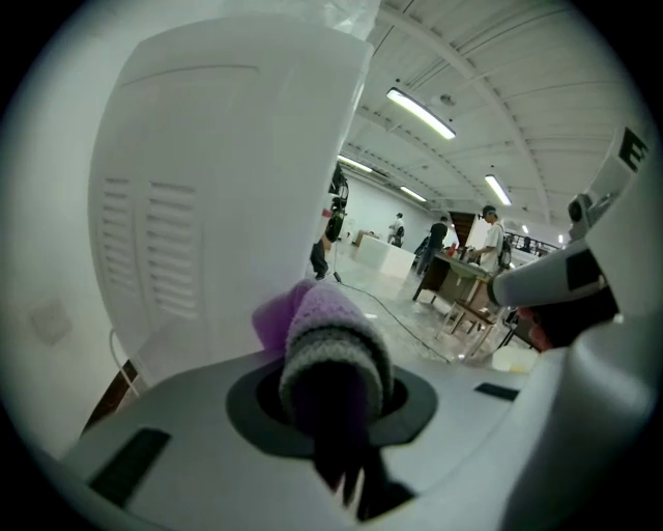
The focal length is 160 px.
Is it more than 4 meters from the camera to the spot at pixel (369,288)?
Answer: No
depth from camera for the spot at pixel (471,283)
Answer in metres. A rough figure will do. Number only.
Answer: 1.5
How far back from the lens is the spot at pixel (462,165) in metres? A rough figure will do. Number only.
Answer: 2.5
